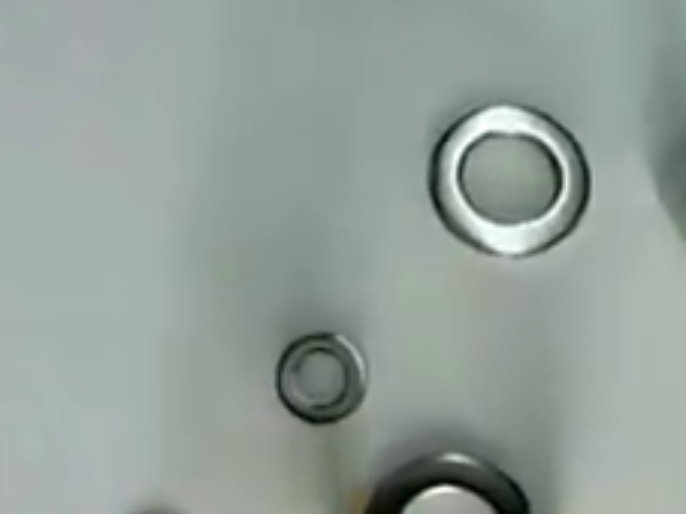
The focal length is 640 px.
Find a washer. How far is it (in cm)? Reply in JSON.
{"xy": [494, 237], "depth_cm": 14.0}
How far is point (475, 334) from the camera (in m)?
0.13
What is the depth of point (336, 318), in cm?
13.6
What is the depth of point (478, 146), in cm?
14.6
